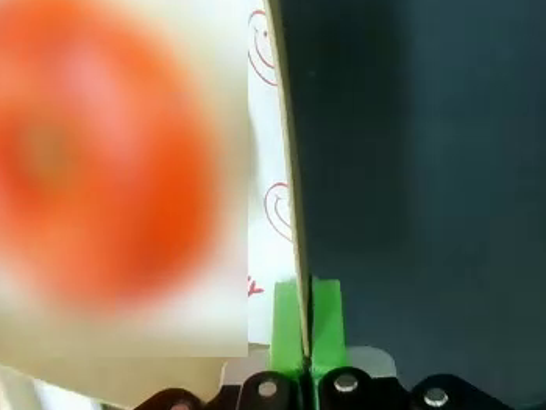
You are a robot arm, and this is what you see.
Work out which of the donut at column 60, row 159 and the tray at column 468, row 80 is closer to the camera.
the donut
